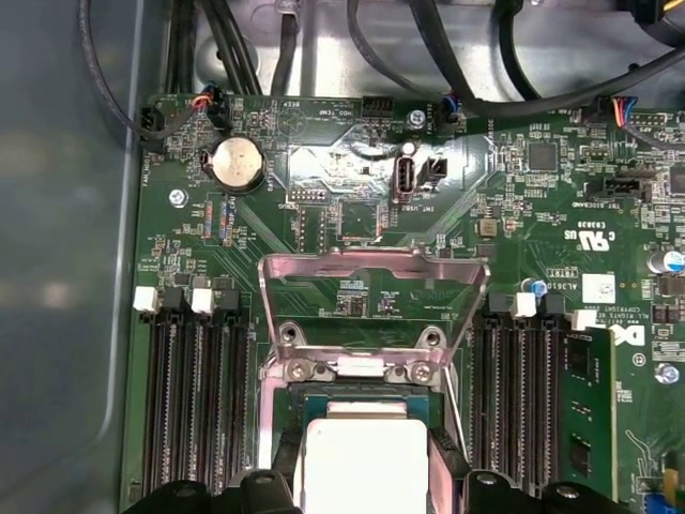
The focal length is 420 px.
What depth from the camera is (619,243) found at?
0.169m

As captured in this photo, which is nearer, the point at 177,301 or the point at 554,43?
the point at 177,301

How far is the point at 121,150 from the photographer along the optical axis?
160 millimetres

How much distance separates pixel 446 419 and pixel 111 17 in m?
0.192

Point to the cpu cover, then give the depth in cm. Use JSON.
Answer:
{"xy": [322, 265], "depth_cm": 16.5}

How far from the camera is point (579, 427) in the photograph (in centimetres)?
14.7

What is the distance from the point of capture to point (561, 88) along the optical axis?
0.612 feet

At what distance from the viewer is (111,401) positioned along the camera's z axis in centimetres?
15.6

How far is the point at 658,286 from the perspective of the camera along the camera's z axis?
16.7 centimetres

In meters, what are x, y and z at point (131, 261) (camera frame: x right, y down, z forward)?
(-0.083, 0.000, 0.166)

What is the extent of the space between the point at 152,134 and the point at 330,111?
6.9cm

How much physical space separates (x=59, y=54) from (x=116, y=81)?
3.1 centimetres

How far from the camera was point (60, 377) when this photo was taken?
5.08 inches

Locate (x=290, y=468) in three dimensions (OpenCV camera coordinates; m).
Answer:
(-0.015, 0.058, 0.118)

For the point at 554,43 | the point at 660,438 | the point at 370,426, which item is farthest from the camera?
the point at 554,43

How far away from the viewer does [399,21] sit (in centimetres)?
19.0

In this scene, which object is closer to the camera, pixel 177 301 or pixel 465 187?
pixel 177 301

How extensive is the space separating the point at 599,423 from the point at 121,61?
8.33 inches
